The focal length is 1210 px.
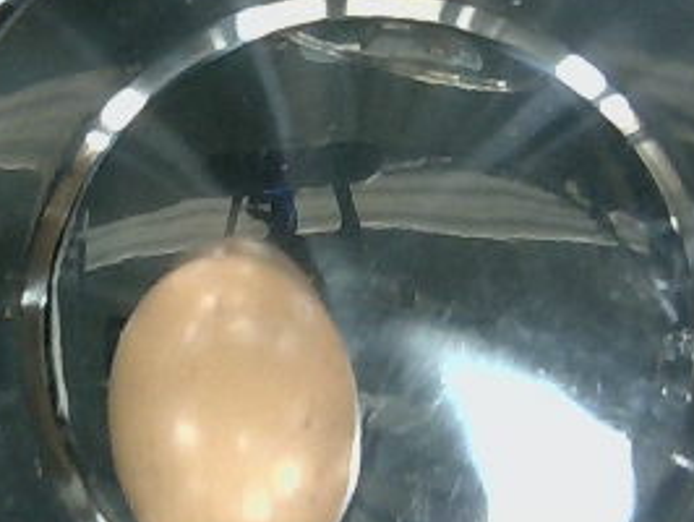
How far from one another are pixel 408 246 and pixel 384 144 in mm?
21

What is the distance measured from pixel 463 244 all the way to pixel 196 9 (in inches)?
2.77

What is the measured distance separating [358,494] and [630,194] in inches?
3.18

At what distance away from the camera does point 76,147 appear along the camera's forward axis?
23.3 centimetres

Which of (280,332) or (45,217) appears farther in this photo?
(45,217)

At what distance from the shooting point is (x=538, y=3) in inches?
9.29

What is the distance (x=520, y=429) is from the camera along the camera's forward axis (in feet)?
0.818

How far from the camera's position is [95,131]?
0.233 m

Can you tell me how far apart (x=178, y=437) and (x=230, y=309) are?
0.024 metres

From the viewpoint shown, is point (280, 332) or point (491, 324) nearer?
point (280, 332)

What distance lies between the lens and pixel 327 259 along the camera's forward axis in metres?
0.244

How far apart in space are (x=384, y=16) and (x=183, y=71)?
0.134 feet

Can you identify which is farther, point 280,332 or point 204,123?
point 204,123

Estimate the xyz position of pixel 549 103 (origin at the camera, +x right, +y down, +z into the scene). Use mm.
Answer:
(39, -31, 242)

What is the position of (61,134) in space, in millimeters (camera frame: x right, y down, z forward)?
(-56, -25, 231)

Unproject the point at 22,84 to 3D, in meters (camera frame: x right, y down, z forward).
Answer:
(-0.061, -0.033, 0.222)

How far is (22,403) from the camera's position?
23.9 centimetres

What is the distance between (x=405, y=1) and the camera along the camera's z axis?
0.771ft

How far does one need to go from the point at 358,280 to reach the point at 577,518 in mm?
64

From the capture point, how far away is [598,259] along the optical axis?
24.8 centimetres

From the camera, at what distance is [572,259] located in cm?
24.8
